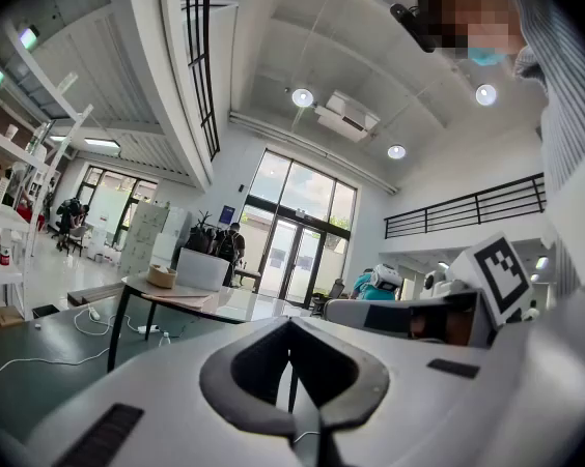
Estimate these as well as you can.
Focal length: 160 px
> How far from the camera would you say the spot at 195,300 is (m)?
0.713m
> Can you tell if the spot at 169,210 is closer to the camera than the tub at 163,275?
no
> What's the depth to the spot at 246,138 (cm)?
434.4cm
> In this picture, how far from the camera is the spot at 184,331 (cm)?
141.8cm
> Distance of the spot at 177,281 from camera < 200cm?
yes
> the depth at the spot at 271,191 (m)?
4.576m
